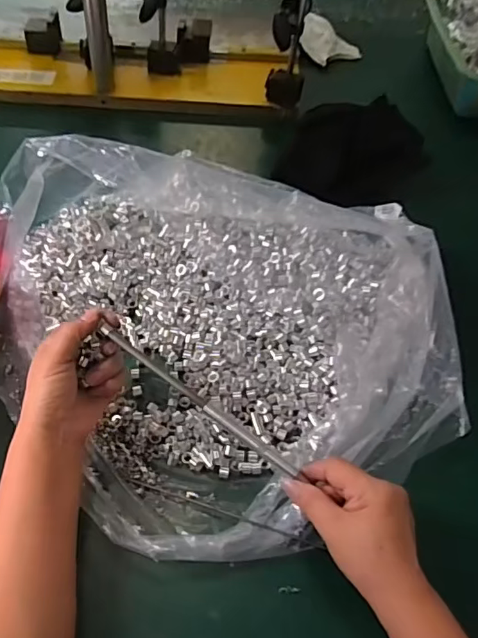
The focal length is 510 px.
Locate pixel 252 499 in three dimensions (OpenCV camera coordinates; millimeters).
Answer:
(11, 170, 461)

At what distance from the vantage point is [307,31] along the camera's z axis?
0.922m

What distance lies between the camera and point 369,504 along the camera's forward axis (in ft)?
1.295

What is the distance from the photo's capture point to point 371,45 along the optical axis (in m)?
0.949

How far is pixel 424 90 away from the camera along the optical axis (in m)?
0.889

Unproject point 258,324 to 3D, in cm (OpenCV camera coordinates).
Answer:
(1.7, 1.1, 57.0)

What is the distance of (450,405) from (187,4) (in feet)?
2.917

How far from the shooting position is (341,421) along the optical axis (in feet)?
1.683

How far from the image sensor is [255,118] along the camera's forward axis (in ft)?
2.701

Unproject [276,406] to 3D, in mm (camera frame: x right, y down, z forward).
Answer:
(34, 93, 523)

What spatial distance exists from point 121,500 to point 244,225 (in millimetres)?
345

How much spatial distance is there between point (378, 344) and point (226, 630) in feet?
1.015

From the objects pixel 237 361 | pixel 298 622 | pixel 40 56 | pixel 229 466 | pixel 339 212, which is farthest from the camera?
pixel 40 56

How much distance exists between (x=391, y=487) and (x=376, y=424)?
95mm

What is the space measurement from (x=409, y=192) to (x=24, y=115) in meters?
0.587

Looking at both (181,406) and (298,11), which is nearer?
(181,406)

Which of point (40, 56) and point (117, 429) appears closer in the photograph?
point (117, 429)

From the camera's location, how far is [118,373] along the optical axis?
443 millimetres

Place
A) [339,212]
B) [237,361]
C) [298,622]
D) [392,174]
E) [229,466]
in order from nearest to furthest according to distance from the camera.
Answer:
1. [298,622]
2. [229,466]
3. [237,361]
4. [339,212]
5. [392,174]

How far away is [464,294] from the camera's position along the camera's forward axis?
25.15 inches

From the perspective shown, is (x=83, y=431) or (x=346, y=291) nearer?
(x=83, y=431)

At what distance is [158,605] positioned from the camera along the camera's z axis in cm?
39.6

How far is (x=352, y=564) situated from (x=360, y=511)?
0.134ft
